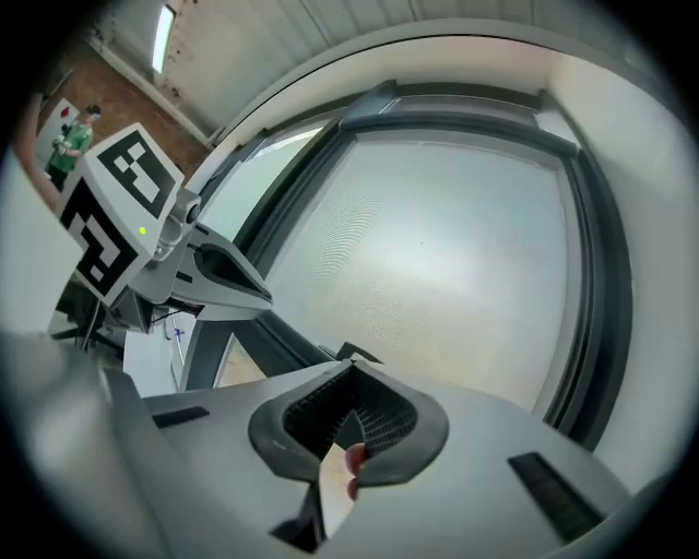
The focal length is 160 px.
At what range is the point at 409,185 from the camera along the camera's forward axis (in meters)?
0.421

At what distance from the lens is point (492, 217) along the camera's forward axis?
1.001ft

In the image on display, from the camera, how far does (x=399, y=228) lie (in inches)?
15.25

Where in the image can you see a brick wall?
[76,82]

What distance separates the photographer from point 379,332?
1.072ft

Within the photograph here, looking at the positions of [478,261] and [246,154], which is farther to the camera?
[246,154]

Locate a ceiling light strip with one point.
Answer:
(164, 38)

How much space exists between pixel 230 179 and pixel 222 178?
0.209 metres

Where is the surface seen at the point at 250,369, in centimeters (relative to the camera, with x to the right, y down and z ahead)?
(-32.9, 28.8, 44.4)

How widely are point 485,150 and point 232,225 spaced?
121.0 centimetres

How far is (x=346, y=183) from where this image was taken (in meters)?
0.517

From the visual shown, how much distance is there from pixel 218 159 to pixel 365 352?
3161mm

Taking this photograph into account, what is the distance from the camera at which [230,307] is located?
0.353ft

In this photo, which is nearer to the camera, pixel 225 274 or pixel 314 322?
pixel 225 274

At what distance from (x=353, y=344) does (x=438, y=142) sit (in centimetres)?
68.8

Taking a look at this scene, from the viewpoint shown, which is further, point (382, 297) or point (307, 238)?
point (307, 238)

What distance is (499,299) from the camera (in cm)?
25.5

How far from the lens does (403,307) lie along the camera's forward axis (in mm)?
325

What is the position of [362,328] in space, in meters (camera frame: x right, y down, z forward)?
(0.019, 0.102, 0.343)
